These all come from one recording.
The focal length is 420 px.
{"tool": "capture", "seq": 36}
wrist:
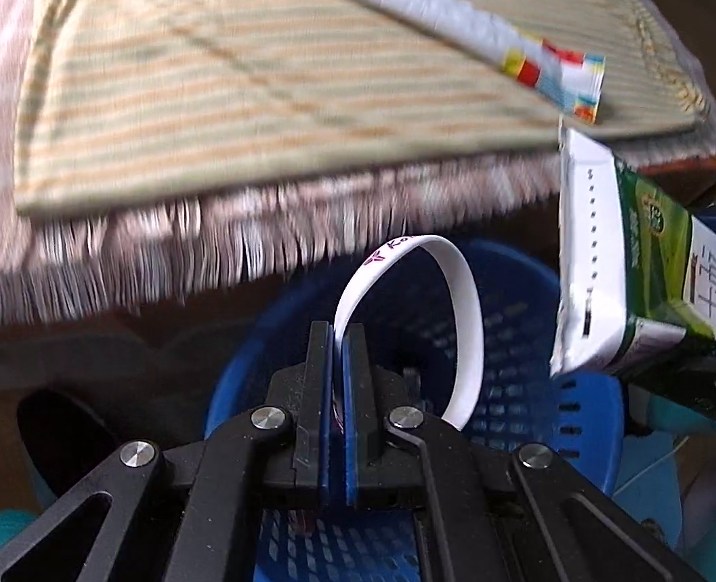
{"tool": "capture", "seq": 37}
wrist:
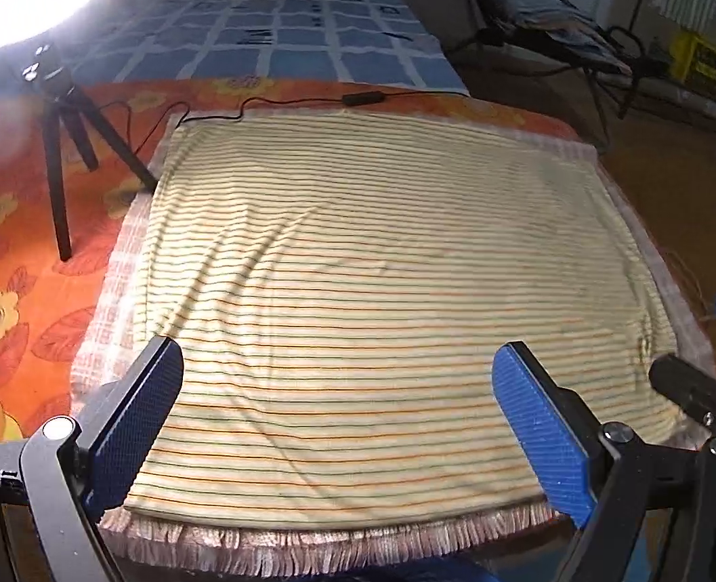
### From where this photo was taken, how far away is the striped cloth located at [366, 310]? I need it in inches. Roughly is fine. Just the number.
14

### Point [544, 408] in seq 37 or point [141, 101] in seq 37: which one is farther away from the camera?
point [141, 101] in seq 37

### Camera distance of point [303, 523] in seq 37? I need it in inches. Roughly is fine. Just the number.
10

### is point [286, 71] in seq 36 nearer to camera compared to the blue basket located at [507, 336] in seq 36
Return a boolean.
True

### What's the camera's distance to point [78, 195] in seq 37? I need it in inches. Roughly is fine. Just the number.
16

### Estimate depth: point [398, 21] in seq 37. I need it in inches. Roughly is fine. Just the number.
40

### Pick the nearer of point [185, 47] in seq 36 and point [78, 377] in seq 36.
point [185, 47] in seq 36

